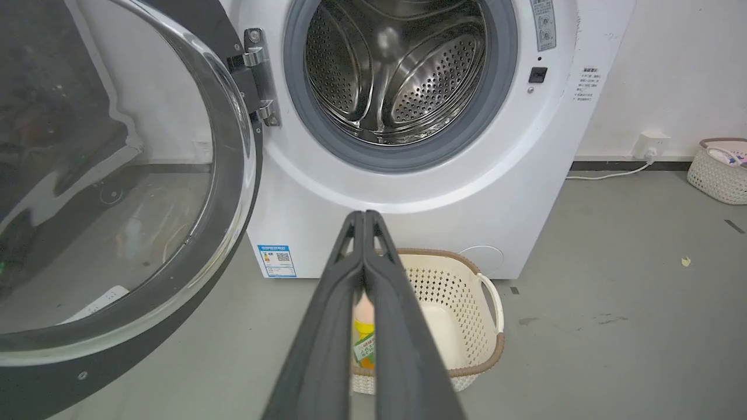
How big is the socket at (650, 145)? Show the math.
True size: about 10.6 cm
Opposite edges: (644, 159), (658, 131)
Apparent size = sqrt((658 - 644)^2 + (159 - 131)^2) = 31 px
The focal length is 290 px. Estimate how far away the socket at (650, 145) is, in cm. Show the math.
Depth = focal length * true size / apparent size = 290 * 10.6 / 31 = 99.2 cm
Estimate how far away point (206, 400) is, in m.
0.507
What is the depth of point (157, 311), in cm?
25.1
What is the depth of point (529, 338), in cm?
58.0
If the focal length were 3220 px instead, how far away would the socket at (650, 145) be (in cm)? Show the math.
Depth = focal length * true size / apparent size = 3220 * 10.6 / 31 = 1101.0 cm
